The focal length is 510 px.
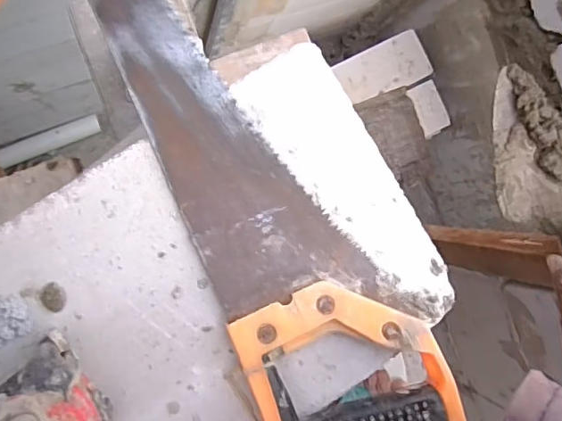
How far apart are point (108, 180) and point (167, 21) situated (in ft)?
0.319

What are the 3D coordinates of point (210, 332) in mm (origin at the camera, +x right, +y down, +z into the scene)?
(-42, 71, 297)

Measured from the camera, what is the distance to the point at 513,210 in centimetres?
50.9

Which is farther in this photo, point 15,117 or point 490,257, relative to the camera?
point 15,117

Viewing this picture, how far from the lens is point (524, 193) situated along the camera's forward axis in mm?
508

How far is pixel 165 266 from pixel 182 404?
81 mm

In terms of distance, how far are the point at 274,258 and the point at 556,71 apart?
15.60 inches

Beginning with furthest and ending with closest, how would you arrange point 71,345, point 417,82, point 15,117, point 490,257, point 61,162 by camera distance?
point 417,82 > point 15,117 > point 490,257 > point 61,162 > point 71,345

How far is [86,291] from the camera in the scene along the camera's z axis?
27.7cm

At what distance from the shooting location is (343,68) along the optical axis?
199.2 centimetres

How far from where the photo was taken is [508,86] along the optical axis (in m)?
0.493

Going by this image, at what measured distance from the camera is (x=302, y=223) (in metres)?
0.307

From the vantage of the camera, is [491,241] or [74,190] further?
[491,241]

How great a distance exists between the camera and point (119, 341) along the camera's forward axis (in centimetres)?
28.2

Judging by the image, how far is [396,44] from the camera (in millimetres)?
2064

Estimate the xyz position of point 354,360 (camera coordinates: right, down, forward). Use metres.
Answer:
(0.044, 0.093, 0.321)

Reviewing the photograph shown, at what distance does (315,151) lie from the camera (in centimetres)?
31.6

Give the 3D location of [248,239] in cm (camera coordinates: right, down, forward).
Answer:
(-2.0, 1.7, 29.8)

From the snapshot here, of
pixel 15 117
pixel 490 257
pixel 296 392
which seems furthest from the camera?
pixel 15 117

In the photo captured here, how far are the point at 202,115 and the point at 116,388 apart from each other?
0.531ft

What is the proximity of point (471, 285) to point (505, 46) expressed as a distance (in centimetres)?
40.2

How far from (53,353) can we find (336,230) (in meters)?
0.170

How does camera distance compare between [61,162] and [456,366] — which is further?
[456,366]
